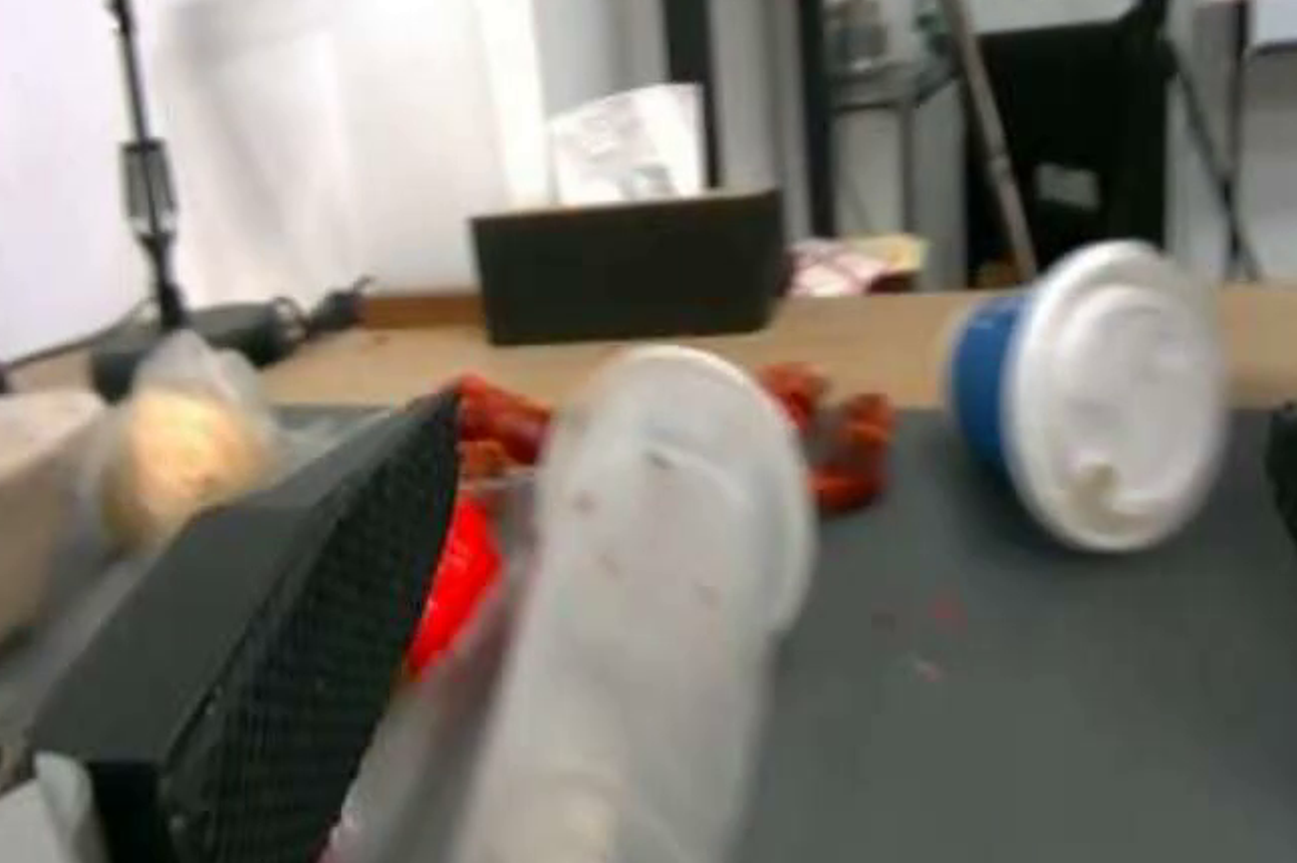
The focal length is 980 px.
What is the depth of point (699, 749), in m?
0.222
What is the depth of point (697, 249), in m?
0.722
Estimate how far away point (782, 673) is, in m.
0.339
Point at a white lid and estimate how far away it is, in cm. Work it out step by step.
Location: (1113, 384)
Endpoints: (1002, 396), (1225, 396)
Size in pixels = 1225 - 1002 = 223 px
Actual size ≈ 9.0 cm
Distance from the camera = focal length * actual size / size in pixels = 980 * 9.0 / 223 = 39.6 cm
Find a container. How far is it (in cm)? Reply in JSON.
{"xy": [677, 514], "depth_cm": 26.6}
